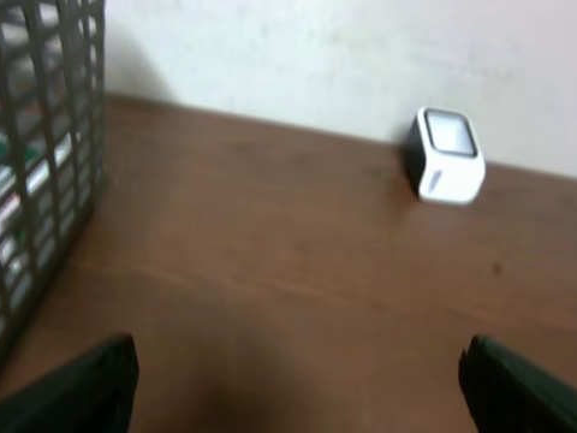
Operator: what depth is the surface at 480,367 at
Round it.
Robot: ~8 centimeters
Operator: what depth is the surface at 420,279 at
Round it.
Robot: ~42 centimeters
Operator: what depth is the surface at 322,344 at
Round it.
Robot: ~34 centimeters
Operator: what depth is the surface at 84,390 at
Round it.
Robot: ~7 centimeters
